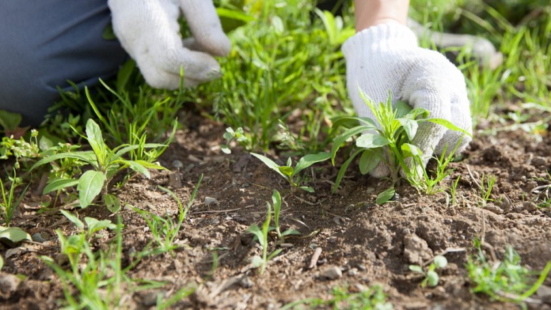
(1) The small green shoot at (388,142): how long?
(a) 1.2 cm
(b) 11.6 cm
(c) 5.4 cm
(d) 2.5 cm
Solution: (b) 11.6 cm
(2) Give me the width of the serrated leaf at (89,187), please. In cm, please.
Solution: 1.8 cm
(3) Measure how far the serrated leaf at (89,187) and the glove cuff at (380,40) are from each other.
(a) 29.3 cm
(b) 58.1 cm
(c) 14.8 cm
Solution: (a) 29.3 cm
